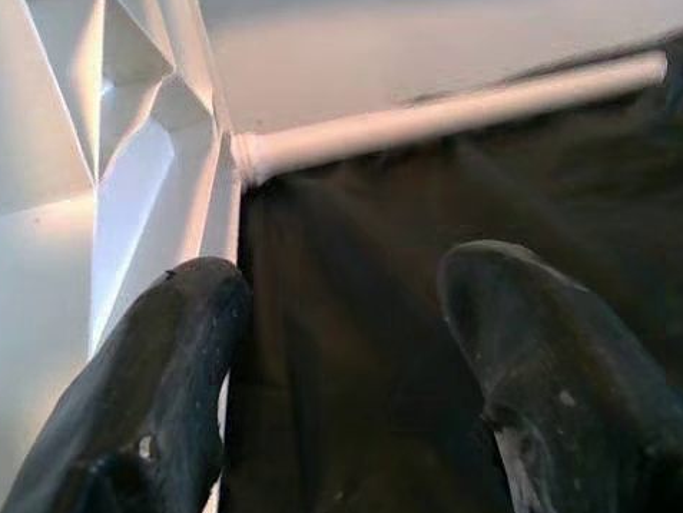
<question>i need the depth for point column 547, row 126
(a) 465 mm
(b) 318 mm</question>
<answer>(a) 465 mm</answer>
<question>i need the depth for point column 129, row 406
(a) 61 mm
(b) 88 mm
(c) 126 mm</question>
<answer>(a) 61 mm</answer>
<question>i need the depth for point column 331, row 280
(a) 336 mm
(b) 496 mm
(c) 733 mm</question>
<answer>(a) 336 mm</answer>
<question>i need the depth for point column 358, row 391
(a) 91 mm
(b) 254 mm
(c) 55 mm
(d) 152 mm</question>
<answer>(b) 254 mm</answer>
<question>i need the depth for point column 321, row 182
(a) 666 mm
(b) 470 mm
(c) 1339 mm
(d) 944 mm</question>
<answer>(b) 470 mm</answer>
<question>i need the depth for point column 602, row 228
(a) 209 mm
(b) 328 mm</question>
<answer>(b) 328 mm</answer>
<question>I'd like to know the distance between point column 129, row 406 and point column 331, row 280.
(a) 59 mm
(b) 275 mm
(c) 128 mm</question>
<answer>(b) 275 mm</answer>
